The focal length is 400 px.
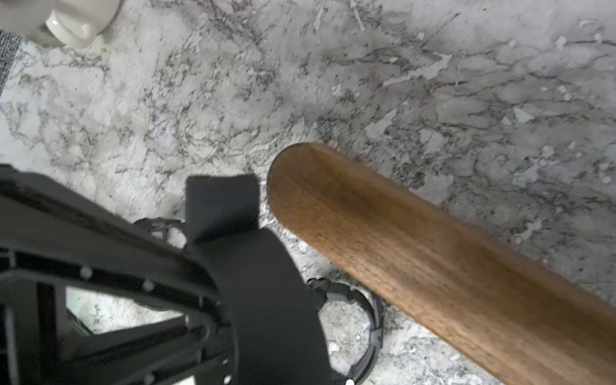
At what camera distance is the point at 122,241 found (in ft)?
0.350

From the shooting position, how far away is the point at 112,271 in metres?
0.103

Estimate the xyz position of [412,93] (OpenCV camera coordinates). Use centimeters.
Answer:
(7.5, -6.7, 30.2)

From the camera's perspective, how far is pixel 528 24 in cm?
28.0

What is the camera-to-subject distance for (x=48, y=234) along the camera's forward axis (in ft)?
0.304

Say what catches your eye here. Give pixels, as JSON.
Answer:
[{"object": "strap", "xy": [266, 312]}]

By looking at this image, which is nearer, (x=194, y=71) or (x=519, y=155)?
(x=519, y=155)

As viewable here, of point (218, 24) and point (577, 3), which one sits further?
point (218, 24)

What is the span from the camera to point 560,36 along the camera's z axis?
27.2cm

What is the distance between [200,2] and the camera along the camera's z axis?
40.2 centimetres

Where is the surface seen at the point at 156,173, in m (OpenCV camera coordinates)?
(-0.149, -0.017, 0.386)

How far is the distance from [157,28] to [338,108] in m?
0.228

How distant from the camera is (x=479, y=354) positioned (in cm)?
18.3

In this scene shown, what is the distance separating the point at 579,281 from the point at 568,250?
0.018 metres

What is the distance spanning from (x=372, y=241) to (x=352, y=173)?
3.4 centimetres

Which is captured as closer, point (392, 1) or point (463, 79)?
point (463, 79)

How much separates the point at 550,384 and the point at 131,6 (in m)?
0.483

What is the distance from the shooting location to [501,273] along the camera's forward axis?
180 millimetres
